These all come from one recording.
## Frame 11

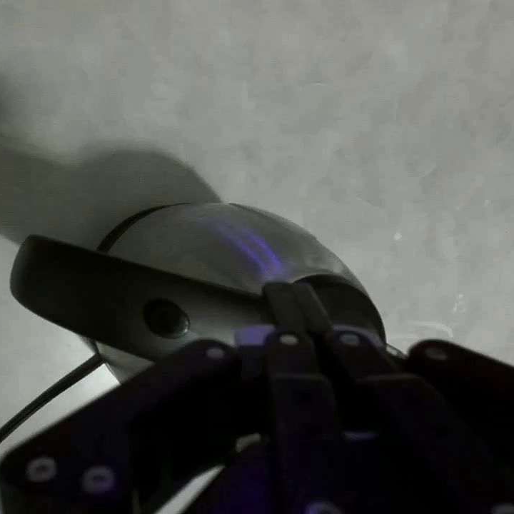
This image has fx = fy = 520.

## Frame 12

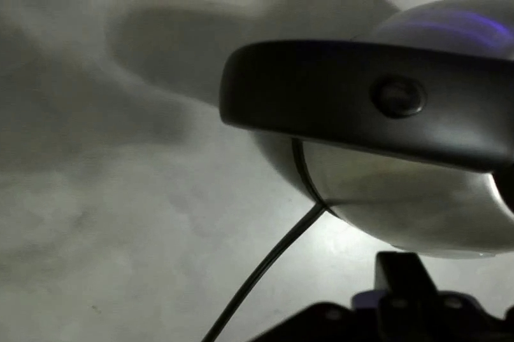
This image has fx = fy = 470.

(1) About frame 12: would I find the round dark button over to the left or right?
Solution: right
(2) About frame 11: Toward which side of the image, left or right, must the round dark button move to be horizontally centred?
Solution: right
